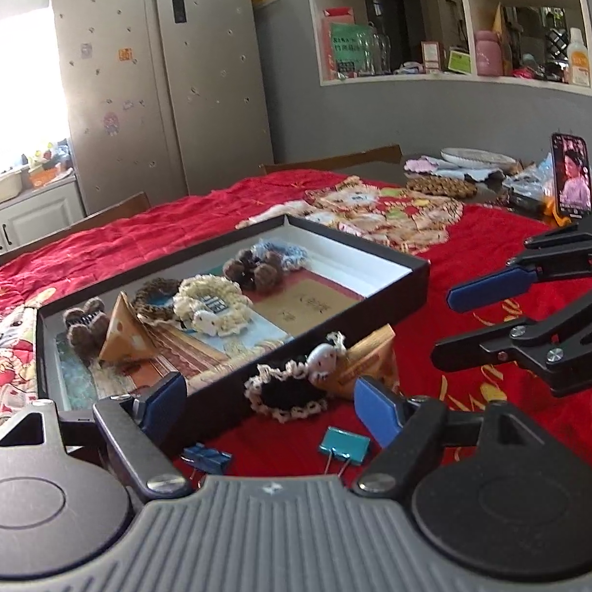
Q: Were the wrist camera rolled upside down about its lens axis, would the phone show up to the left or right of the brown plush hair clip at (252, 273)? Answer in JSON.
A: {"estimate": "left"}
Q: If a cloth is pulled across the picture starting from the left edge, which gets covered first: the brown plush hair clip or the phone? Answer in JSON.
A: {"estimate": "the brown plush hair clip"}
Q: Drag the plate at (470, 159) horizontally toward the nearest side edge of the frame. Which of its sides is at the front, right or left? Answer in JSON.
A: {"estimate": "right"}
